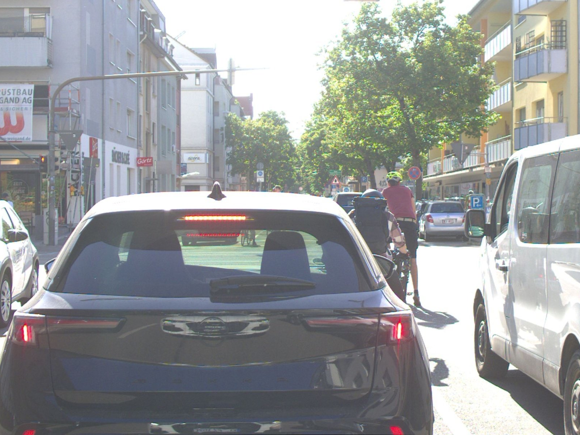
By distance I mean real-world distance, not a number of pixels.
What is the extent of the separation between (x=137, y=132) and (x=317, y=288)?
5474 cm

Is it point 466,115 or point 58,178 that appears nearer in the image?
point 58,178

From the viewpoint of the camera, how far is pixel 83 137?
4009cm

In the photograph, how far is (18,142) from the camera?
45995 millimetres

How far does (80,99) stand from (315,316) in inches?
1705

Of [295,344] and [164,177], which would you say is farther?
[164,177]

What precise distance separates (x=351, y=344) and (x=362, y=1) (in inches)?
1691

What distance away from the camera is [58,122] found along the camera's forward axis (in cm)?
4582

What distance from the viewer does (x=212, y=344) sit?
4.56 metres

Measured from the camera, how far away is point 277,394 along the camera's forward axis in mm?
4604

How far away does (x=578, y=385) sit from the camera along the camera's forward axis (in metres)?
7.40

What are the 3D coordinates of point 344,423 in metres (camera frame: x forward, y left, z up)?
(4.62, -0.20, -0.76)

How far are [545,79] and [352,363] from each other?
1848 inches

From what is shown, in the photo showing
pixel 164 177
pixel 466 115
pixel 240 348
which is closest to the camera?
pixel 240 348

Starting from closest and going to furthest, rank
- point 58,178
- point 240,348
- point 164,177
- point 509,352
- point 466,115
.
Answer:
point 240,348 → point 509,352 → point 58,178 → point 466,115 → point 164,177

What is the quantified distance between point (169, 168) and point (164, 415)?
2639 inches

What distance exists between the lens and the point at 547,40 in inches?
2149

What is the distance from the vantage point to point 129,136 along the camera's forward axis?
5668cm

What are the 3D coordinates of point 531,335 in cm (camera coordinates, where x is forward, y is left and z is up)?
(861, -168, -81)

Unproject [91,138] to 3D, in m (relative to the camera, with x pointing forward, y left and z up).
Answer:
(46.76, 7.48, 2.94)

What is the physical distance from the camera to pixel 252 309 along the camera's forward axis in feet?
15.4

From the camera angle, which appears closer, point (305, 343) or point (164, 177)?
point (305, 343)

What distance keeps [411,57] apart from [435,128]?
5.64 m
